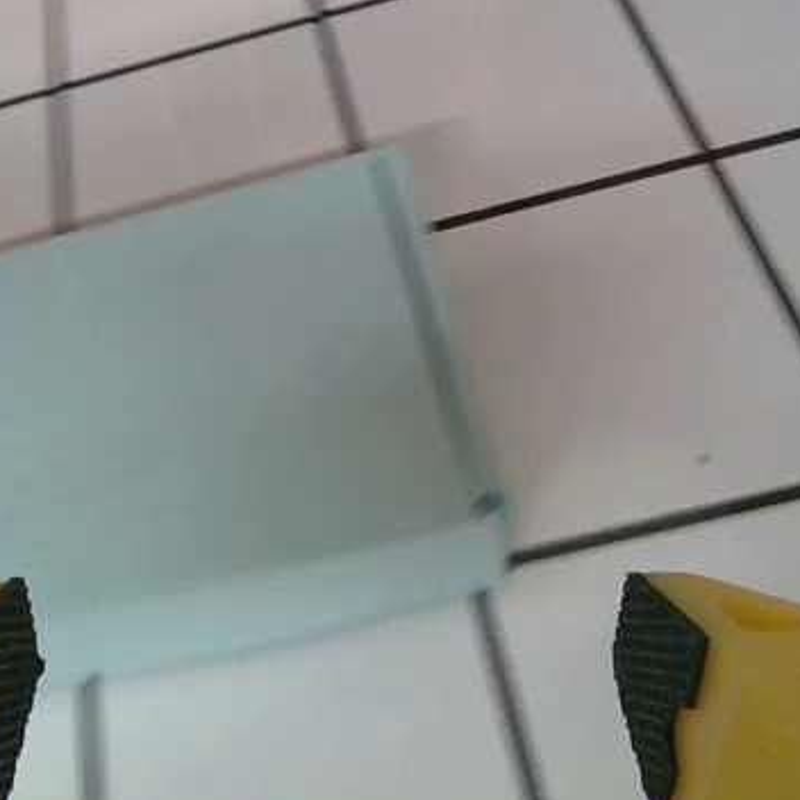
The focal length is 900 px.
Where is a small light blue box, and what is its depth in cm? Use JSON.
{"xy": [185, 417], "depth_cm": 20.7}
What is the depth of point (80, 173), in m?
0.307
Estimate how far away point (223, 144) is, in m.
0.302
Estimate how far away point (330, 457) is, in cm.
19.6
